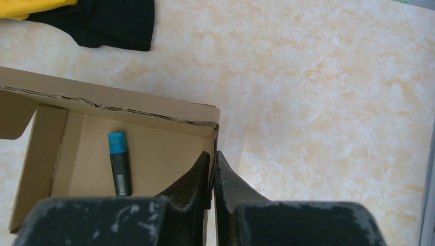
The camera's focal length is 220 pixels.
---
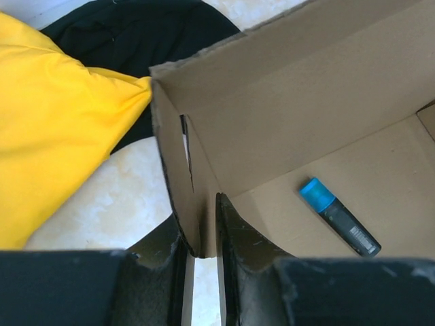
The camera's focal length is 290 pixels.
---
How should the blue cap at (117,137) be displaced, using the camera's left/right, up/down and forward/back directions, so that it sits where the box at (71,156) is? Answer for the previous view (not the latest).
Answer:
left by 8.3 cm; down by 3.2 cm; forward by 1.5 cm
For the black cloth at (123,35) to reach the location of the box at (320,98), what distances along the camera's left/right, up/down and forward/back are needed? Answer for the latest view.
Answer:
right by 16.7 cm; down by 11.9 cm; back by 18.9 cm
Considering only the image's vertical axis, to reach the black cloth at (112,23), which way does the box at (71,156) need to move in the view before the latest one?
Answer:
up
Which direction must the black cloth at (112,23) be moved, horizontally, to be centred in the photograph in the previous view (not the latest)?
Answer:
right
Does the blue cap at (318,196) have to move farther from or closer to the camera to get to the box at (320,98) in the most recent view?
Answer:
closer
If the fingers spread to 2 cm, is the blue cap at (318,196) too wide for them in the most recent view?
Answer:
yes
